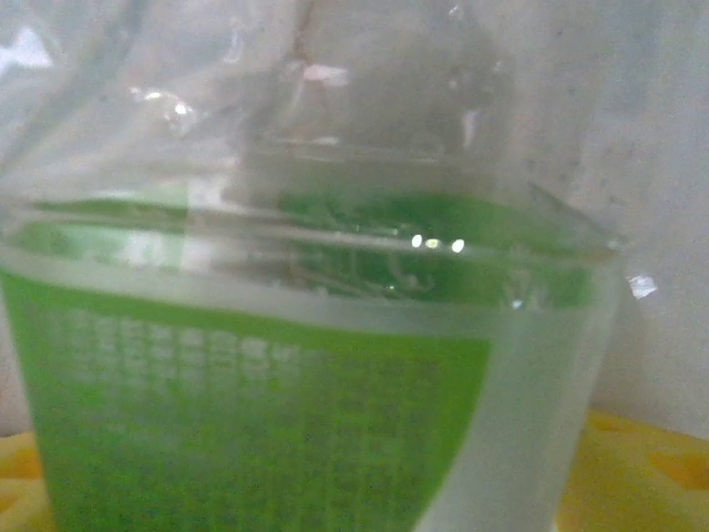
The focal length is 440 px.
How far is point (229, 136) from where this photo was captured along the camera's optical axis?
0.08m

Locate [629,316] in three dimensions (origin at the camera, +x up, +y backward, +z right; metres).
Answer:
(-0.009, -0.079, 0.051)

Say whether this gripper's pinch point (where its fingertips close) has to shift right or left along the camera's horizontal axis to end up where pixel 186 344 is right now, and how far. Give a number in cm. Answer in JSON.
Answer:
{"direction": "left", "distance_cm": 2.2}

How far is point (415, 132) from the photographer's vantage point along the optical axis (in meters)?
0.08

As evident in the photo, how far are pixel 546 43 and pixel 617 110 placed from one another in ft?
0.05

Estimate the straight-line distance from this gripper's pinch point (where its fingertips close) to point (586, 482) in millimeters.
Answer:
44

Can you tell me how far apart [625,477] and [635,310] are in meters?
0.03

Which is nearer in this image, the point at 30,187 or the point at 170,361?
the point at 170,361

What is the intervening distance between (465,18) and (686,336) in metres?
0.07

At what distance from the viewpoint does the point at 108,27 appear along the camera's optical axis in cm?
7.6

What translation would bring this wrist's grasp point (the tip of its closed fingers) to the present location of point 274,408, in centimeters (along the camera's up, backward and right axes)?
(1.7, 4.2, -1.1)

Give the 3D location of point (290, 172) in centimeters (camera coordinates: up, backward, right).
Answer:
(1.7, -7.8, -1.1)

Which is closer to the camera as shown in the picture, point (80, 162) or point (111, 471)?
point (111, 471)

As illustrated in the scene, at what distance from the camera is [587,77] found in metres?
0.07

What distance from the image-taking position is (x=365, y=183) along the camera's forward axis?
0.256ft

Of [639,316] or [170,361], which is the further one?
[639,316]

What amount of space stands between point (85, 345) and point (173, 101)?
0.05 meters

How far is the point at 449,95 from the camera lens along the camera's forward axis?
0.243 ft

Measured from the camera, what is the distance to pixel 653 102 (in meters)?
0.07

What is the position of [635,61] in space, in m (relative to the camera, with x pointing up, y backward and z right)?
(0.032, -0.067, 0.044)

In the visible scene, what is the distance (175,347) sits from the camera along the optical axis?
0.173ft

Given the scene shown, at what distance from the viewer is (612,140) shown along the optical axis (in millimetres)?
71
